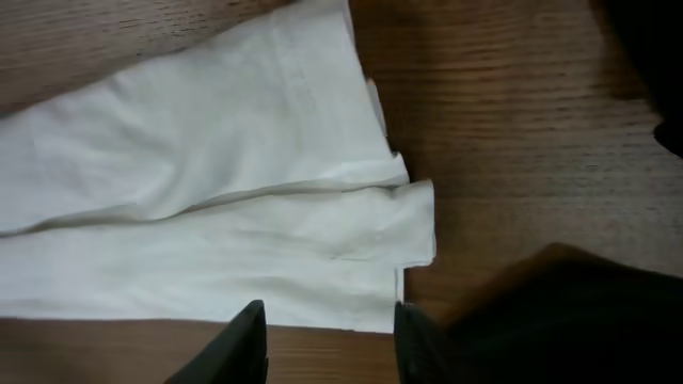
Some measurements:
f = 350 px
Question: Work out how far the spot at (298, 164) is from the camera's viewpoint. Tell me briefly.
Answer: The estimated depth of the spot at (298, 164) from the camera is 6.1 inches.

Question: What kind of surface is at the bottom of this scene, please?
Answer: A brown wooden surface

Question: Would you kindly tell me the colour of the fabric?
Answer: White

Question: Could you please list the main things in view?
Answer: Folded cloth, a tabletop, dark gripper fingers

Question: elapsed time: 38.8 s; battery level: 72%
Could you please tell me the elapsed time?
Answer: 38.8 s

